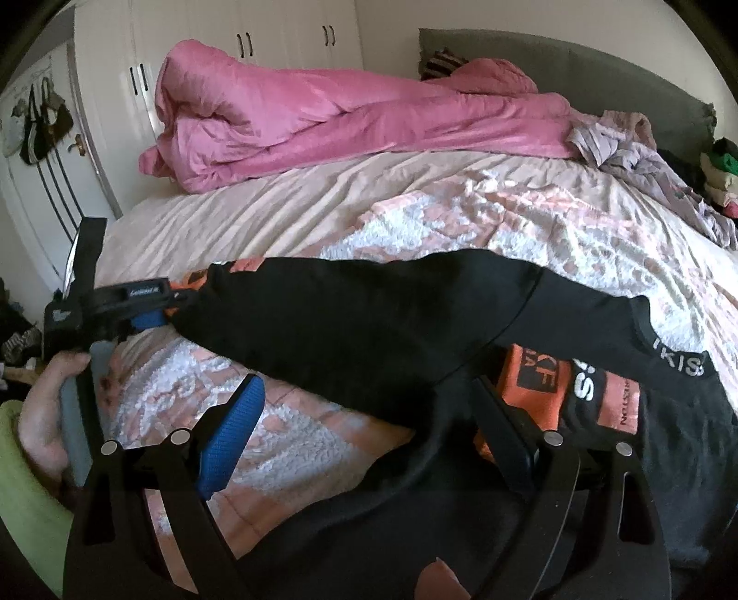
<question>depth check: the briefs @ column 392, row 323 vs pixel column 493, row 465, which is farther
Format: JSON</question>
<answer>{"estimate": "briefs @ column 392, row 323"}</answer>
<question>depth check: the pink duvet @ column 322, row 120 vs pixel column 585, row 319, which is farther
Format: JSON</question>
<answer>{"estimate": "pink duvet @ column 322, row 120"}</answer>
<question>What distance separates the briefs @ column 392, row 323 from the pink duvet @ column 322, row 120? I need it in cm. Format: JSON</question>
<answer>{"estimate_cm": 62.4}</answer>
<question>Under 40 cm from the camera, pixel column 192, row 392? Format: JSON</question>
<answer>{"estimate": true}</answer>
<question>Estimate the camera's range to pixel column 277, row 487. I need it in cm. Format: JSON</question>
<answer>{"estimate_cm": 14.1}</answer>
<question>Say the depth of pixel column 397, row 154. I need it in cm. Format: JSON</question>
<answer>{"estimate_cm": 60.4}</answer>
